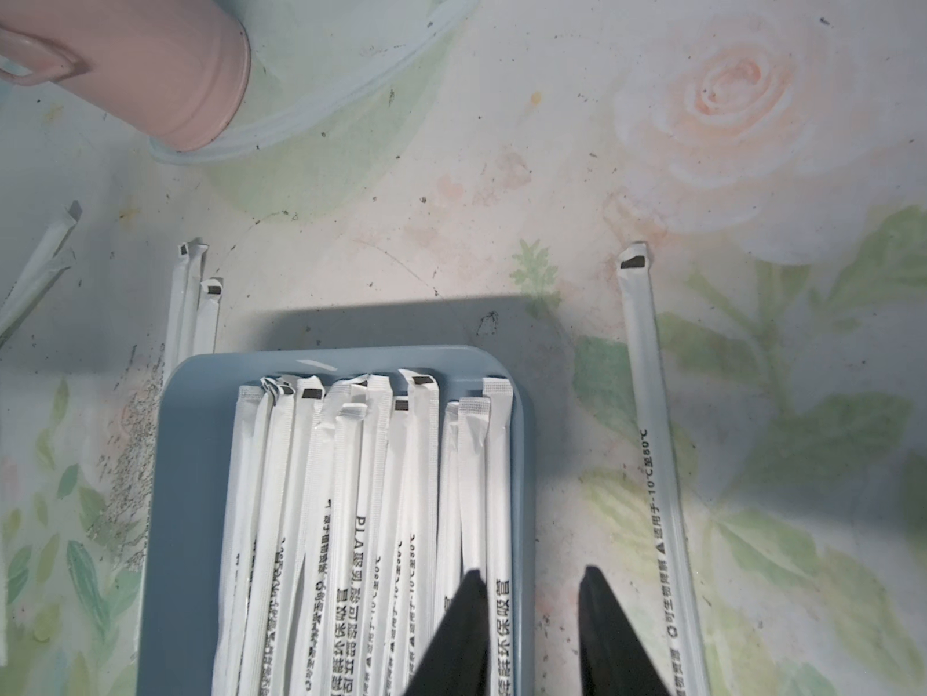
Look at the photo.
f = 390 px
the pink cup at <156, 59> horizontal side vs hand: Left
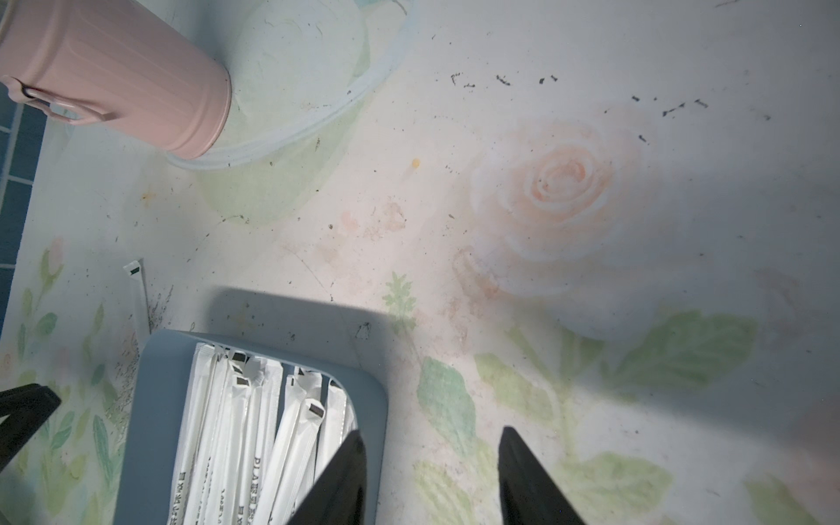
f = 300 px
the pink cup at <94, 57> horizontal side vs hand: Left
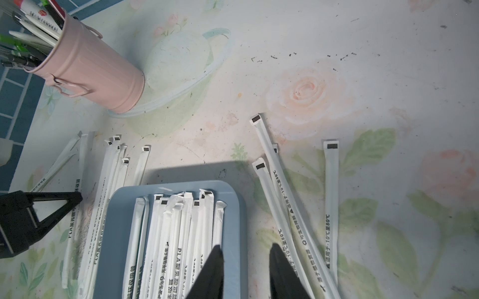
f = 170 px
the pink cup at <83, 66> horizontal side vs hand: Left
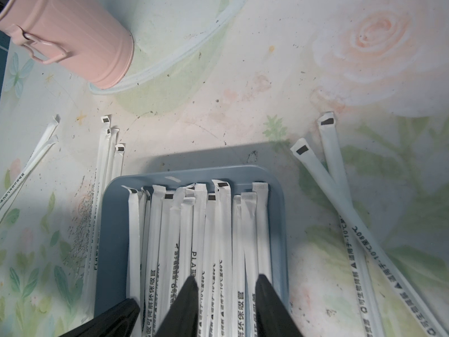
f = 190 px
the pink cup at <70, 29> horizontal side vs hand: Left
